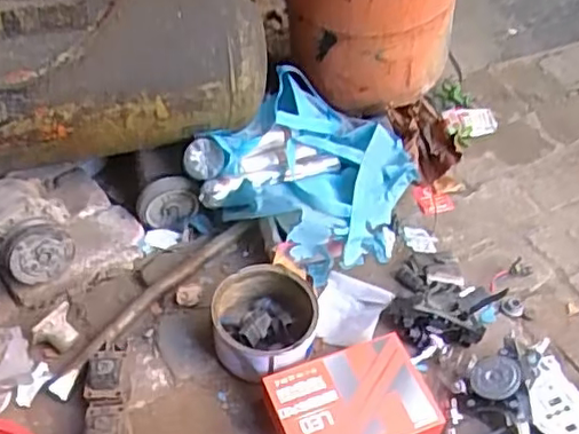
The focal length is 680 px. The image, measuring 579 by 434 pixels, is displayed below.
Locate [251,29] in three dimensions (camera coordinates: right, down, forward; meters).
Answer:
(-0.059, -0.286, 1.055)

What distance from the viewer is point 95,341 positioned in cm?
98.5

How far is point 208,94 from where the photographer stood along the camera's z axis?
3.375ft

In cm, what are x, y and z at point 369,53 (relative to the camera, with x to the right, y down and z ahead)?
(14.1, -28.9, 122.2)

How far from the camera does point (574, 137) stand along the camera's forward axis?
1377mm

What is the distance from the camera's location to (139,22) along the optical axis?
3.163 feet

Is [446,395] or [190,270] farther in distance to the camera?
[190,270]

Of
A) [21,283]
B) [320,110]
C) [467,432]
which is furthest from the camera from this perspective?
[320,110]

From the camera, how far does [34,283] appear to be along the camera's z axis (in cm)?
102.2

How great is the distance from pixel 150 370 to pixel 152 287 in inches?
5.50

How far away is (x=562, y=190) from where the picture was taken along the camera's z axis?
4.201ft

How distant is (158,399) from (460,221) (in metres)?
0.608

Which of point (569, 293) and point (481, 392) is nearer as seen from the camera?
point (481, 392)

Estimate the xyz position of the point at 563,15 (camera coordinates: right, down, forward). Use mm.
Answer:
(662, -485, 1677)

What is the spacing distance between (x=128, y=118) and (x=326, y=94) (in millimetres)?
435

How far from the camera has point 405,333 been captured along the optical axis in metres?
1.025

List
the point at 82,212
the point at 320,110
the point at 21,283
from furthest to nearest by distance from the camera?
the point at 320,110 > the point at 82,212 > the point at 21,283

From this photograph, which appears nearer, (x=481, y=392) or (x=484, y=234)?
(x=481, y=392)

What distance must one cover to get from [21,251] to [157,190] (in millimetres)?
252

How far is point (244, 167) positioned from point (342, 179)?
0.180m

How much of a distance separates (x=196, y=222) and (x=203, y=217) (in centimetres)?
1.6

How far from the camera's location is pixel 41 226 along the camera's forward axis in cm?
98.4

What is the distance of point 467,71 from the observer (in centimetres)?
151.4
